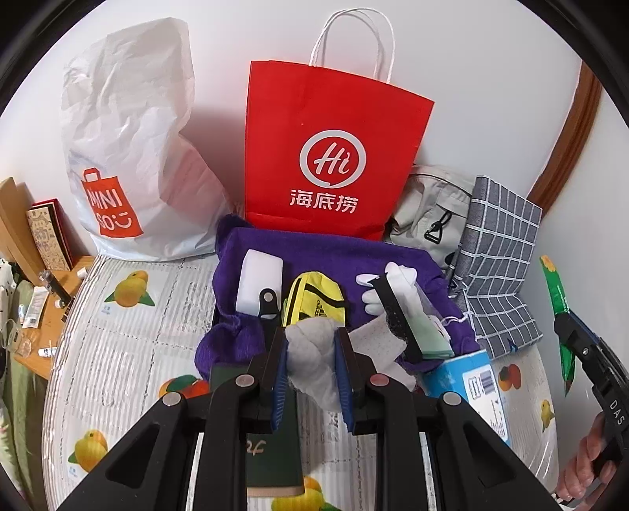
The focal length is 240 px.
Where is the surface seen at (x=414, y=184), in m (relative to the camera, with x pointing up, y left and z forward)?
(0.149, -0.175, 0.363)

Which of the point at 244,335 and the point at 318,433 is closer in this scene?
the point at 318,433

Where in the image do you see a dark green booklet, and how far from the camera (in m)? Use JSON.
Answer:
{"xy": [271, 444], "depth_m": 0.160}

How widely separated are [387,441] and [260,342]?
233 millimetres

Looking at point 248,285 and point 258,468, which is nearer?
point 258,468

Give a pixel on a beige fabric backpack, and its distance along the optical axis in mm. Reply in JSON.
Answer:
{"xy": [428, 212], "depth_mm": 374}

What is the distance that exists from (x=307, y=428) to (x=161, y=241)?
0.291 metres

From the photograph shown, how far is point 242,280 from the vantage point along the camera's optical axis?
0.282 metres

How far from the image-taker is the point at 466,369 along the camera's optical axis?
0.766 ft

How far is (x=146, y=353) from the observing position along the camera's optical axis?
0.770 feet

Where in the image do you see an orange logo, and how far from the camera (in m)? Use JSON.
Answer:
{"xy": [113, 208], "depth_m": 0.205}

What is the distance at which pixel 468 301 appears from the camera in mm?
338

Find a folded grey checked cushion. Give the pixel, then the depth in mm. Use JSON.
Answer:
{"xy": [503, 256], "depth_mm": 351}

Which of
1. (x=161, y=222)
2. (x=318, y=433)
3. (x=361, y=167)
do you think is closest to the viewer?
(x=318, y=433)

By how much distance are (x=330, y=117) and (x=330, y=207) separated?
13.5cm

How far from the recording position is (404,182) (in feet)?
1.030

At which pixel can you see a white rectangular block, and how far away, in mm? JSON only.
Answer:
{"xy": [259, 283], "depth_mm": 283}

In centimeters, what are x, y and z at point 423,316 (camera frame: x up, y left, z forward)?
(-6.0, -15.7, 30.5)

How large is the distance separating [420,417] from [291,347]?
69mm

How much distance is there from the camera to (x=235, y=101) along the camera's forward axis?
29.5cm

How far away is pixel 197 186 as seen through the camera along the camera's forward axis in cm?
26.7

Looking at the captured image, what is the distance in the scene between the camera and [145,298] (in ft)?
0.912

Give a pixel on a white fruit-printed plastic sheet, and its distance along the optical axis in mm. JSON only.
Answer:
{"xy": [130, 326], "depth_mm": 249}
